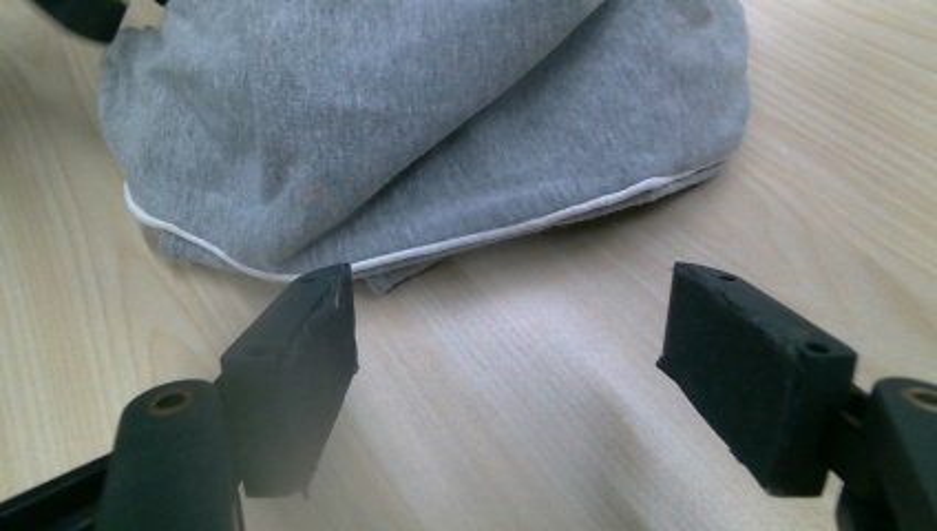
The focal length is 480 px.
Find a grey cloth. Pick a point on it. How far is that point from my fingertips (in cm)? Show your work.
Where the fingertips would meet: pixel (505, 292), depth ≈ 11.2 cm
Grey cloth: pixel (372, 133), depth ≈ 13.4 cm
Ahead = object depth - fingertip depth = 13.4 - 11.2 = 2.2 cm
Right of the fingertips ≈ -3.5 cm
Down from the fingertips ≈ -4.3 cm
Distance = sqrt(ahead^2 + right^2 + down^2) = sqrt(2.2^2 + (-3.5)^2 + (-4.3)^2) = 6.0 cm
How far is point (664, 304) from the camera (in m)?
0.146
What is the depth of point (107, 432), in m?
0.139
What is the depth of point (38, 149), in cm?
20.4
